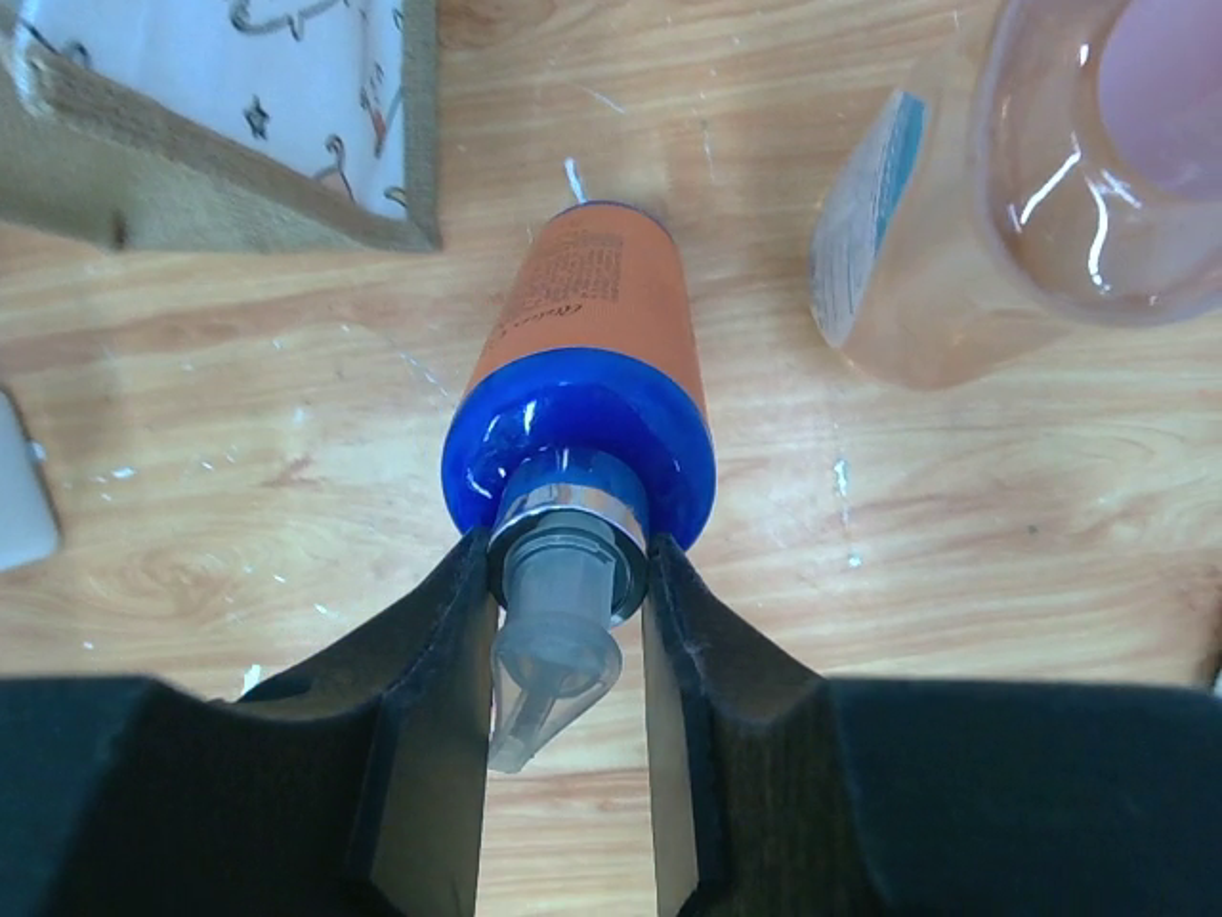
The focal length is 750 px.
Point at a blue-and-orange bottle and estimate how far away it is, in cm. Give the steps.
Pixel: (579, 447)
Endpoints: (448, 504), (713, 459)
Size in the image = √((713 - 448)² + (504 - 459)²) = 269 px
Actual size ≈ 5.6 cm
Distance = focal length × actual size / size in the image = 750 × 5.6 / 269 = 15.6 cm
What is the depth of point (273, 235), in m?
0.271
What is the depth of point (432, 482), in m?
0.293
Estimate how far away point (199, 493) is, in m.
0.304
